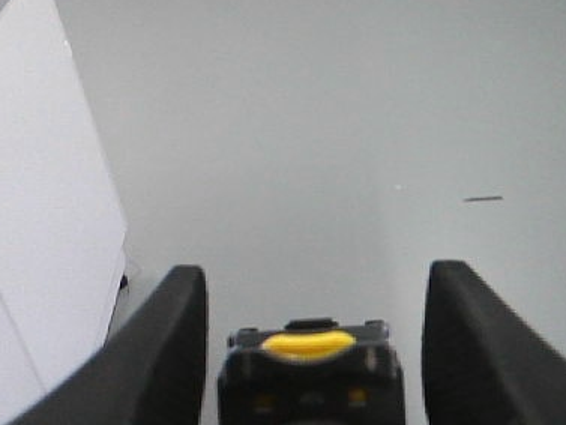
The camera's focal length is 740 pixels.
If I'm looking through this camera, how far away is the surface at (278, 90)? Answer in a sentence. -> The camera sees the surface at (278, 90) at a depth of 2.19 m.
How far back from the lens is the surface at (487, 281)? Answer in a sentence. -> The surface at (487, 281) lies at roughly 1.50 m from the camera.
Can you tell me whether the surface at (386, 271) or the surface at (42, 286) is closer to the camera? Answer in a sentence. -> Of the surface at (42, 286) and the surface at (386, 271), the one nearer the lens is the surface at (42, 286).
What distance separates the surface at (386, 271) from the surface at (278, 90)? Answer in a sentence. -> distance from the surface at (386, 271) to the surface at (278, 90) is roughly 0.82 m
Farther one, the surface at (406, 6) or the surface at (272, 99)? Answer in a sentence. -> As for the surface at (406, 6) and the surface at (272, 99), the farther away is the surface at (406, 6).
